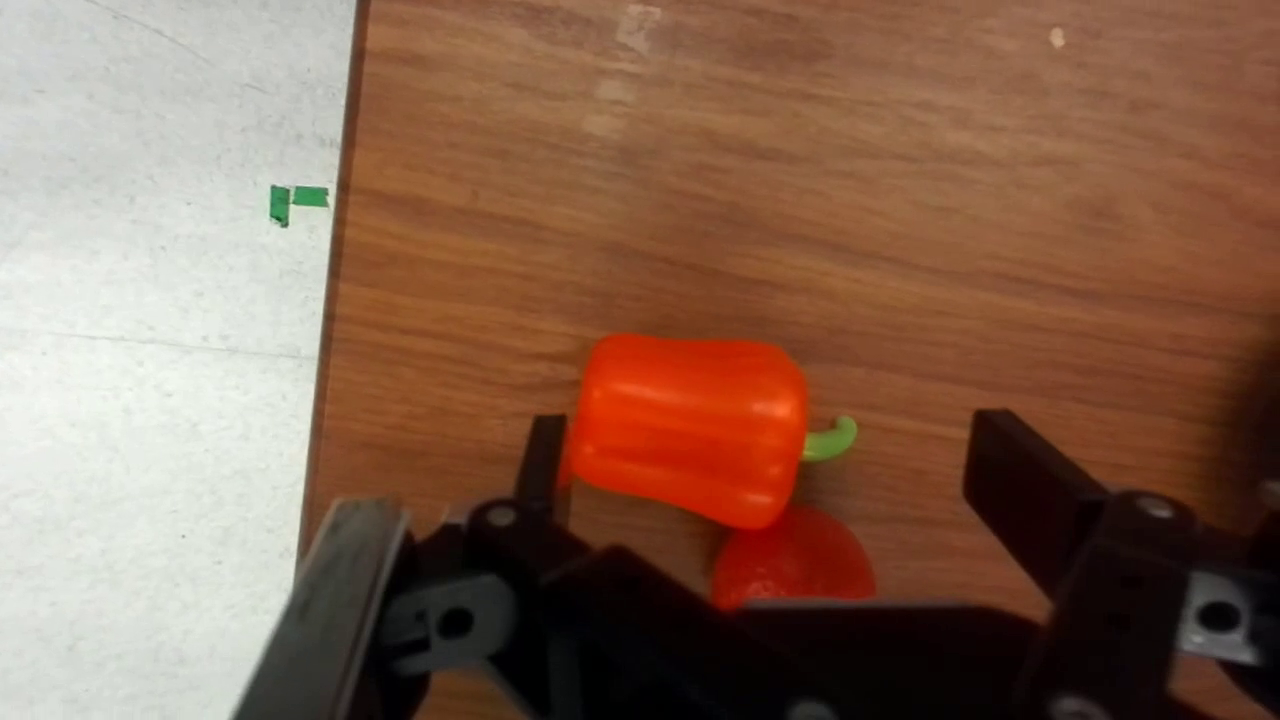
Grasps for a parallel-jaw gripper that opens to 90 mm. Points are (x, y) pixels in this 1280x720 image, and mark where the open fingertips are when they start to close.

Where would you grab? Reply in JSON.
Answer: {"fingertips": [[542, 410], [818, 426]]}

